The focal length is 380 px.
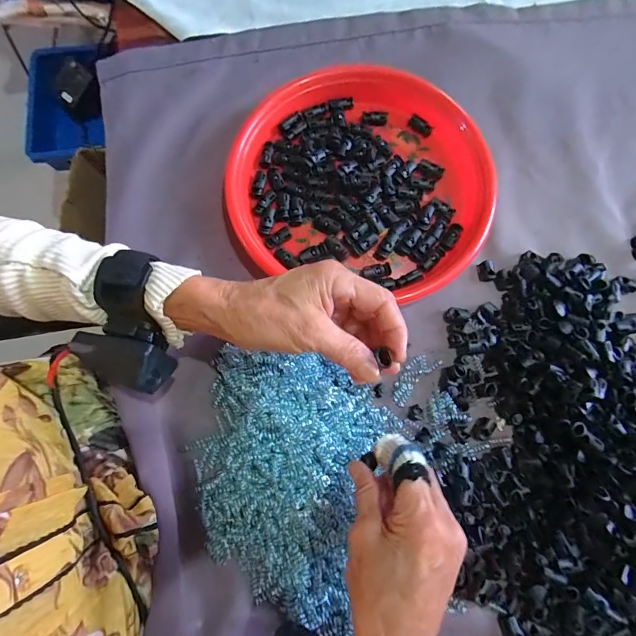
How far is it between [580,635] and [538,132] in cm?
46.4

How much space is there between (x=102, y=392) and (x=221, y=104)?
0.327m

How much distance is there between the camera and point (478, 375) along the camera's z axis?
35.5 cm

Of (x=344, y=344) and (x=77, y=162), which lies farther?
(x=77, y=162)

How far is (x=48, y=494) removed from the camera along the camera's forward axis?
227mm

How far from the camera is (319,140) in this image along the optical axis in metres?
0.398

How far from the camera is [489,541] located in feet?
1.041

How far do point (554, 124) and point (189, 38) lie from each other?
0.417 m

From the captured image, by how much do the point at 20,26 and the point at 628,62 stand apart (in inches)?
42.93

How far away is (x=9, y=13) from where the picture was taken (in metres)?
0.760

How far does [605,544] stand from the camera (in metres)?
0.303

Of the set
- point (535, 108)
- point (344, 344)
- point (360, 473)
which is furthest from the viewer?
point (535, 108)

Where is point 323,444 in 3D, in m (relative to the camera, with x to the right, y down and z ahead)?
(0.004, 0.106, 0.319)

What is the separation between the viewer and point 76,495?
0.252 metres

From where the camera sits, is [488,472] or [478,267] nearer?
[488,472]

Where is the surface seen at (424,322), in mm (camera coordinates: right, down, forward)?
(102, 5, 367)

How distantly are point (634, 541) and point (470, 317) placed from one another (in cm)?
21.2

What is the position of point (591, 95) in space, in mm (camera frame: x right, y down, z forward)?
(299, -243, 419)

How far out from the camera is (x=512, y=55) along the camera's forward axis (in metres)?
0.427

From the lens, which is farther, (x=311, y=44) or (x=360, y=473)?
(x=311, y=44)

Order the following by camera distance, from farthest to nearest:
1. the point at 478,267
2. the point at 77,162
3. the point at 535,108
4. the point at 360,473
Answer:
1. the point at 77,162
2. the point at 535,108
3. the point at 478,267
4. the point at 360,473

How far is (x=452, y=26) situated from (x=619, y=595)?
22.24 inches

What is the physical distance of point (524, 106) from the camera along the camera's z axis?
1.372 feet
